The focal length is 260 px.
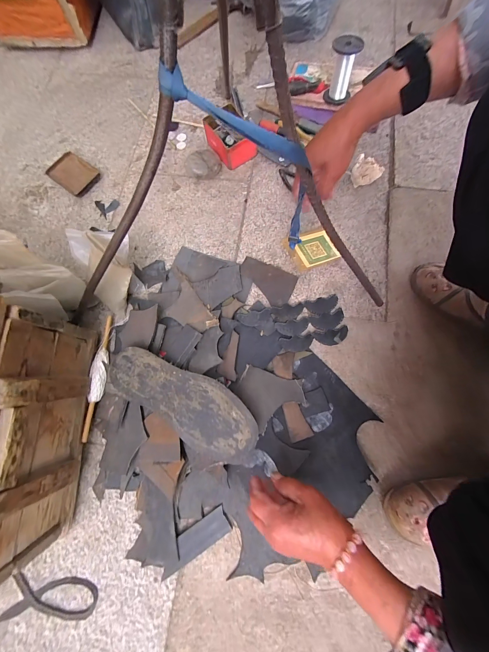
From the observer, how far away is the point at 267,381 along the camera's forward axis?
46.4 cm

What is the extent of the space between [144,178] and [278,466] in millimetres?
433

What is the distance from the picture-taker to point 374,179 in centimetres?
54.6

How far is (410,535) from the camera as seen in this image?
1.299 feet

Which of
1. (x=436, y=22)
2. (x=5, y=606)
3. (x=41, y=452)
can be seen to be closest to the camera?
(x=41, y=452)

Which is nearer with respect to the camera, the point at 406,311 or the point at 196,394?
the point at 196,394

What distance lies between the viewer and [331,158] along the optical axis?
0.343 metres

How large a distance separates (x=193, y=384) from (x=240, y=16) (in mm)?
937

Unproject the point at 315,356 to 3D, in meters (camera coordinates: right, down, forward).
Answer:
(0.131, 0.056, 0.488)

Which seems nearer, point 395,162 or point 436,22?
point 395,162

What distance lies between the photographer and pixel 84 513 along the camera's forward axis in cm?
47.1

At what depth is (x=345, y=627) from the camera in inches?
15.79

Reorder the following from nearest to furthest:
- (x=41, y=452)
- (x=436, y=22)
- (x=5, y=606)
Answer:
(x=41, y=452)
(x=5, y=606)
(x=436, y=22)

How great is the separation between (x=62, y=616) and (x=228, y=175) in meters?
0.884

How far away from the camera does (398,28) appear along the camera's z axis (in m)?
0.658

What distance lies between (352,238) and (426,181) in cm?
19.9

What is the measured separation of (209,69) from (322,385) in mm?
835

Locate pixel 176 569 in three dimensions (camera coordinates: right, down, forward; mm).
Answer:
(-111, 397, 432)

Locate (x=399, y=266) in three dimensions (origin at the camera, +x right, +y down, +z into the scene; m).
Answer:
(0.301, -0.116, 0.513)

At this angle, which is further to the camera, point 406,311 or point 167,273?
point 167,273

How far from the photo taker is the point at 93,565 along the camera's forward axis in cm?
44.9

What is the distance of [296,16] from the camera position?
2.016 ft

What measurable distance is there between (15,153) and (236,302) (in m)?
0.695
